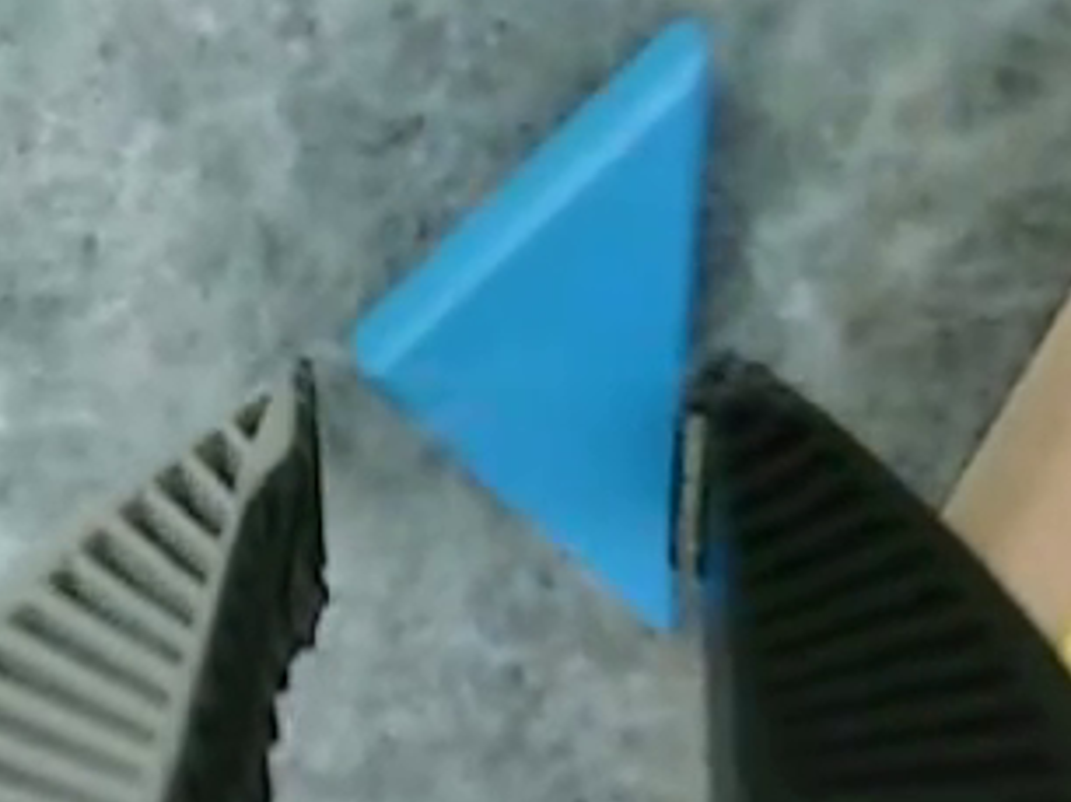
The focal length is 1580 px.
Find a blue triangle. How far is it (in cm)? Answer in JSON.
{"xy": [568, 306], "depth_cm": 11.5}
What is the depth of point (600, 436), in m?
0.119
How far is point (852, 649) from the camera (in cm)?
9.4
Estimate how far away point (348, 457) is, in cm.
12.6
